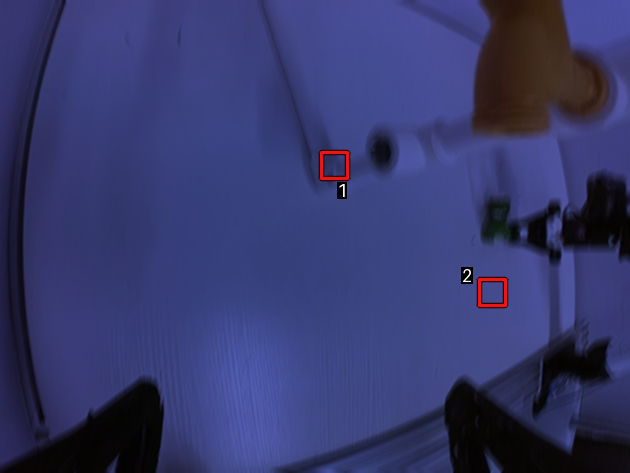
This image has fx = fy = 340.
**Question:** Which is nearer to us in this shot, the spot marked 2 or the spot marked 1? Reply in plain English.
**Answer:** Closer: the spot marked 1

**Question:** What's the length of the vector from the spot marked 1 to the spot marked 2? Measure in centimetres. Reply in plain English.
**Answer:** They're about 38.0 cm apart.

